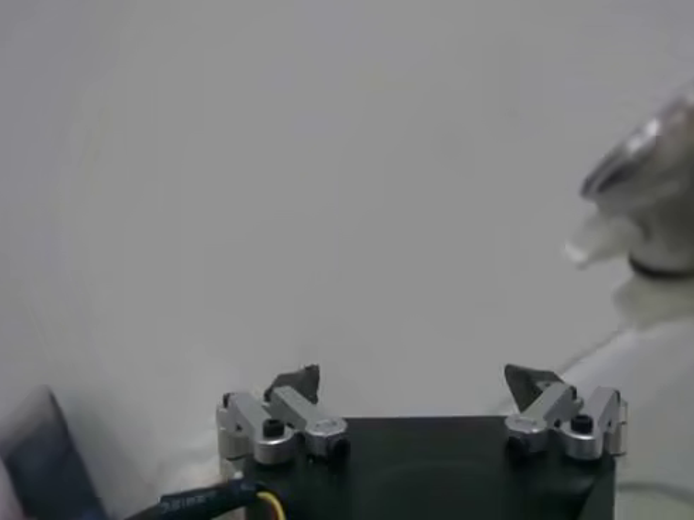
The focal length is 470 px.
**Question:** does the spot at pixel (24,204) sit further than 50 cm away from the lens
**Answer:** Yep

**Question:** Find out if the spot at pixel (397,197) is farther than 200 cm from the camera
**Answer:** Nope

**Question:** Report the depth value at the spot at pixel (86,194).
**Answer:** 76.6 cm

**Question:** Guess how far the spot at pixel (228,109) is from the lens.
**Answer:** 69.4 cm

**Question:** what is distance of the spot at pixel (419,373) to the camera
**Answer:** 67.3 cm

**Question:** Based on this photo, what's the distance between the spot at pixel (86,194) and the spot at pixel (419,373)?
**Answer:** 58.7 cm

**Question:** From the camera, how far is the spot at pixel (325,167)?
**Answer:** 67.5 cm

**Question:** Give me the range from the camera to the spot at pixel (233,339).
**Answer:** 73.9 cm

